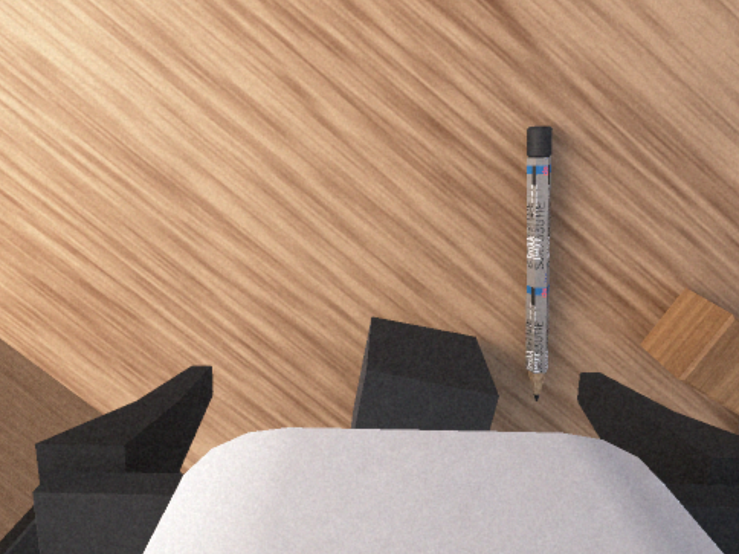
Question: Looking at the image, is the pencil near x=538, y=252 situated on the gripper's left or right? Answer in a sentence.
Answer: Horizontally, the pencil near x=538, y=252 is offset from the gripper to the right.

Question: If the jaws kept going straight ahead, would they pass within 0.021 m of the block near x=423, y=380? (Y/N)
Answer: N

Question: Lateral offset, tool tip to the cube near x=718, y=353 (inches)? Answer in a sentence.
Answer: The lateral move that lines the hand up with the cube near x=718, y=353 is 5.4 in to the right.

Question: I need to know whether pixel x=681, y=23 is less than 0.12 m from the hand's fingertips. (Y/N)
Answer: N

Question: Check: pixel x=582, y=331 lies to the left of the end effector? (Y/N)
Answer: N

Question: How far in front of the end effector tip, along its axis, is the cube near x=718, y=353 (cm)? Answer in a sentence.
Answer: In the gripper's forward direction, the gap from the tips to the cube near x=718, y=353 measures 6.5 cm.

